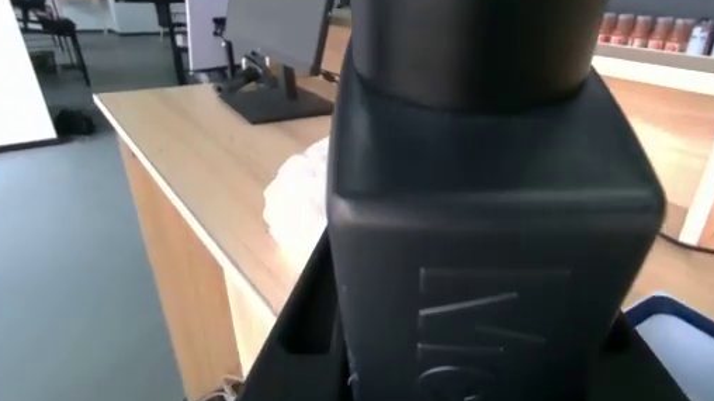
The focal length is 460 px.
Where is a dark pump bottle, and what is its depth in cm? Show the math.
Pixel: (496, 199)
Endpoints: (329, 211), (664, 211)
Size in the image = 664 − 329 = 335 px
Actual size ≈ 3.6 cm
Depth = focal length × actual size ÷ size in the image = 460 × 3.6 ÷ 335 = 4.9 cm
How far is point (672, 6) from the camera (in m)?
1.83
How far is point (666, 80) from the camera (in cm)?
45.8
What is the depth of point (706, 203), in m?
0.45
